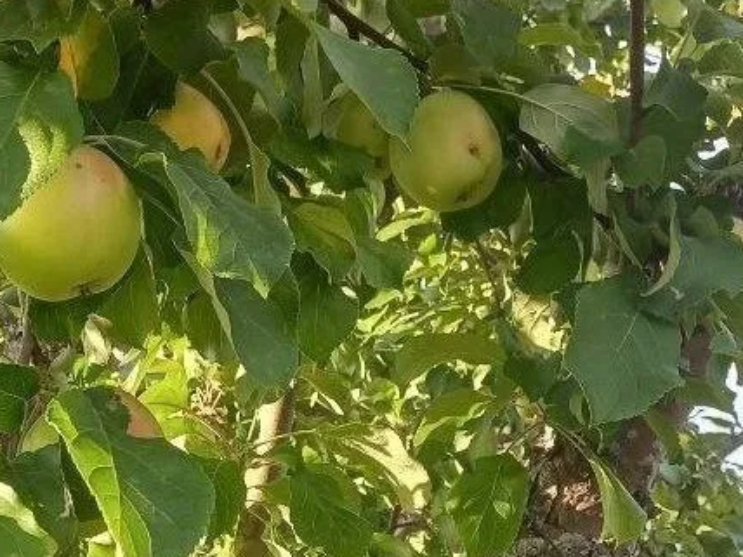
Which is further off, the surface at column 554, row 238 or the surface at column 150, row 519? Answer: The surface at column 554, row 238
Find which of the unripe green apple at column 72, row 231 and the surface at column 610, row 342 lies farther from the camera. Answer: The surface at column 610, row 342
Along the viewing direction, how far away is the surface at column 61, row 216? Answer: 25.8 inches
how far is the surface at column 610, row 342 from the unripe green apple at column 72, row 231 in real life Answer: 12.5 inches
need distance the surface at column 61, row 216 to the surface at column 150, row 519 Answer: 5.2 inches
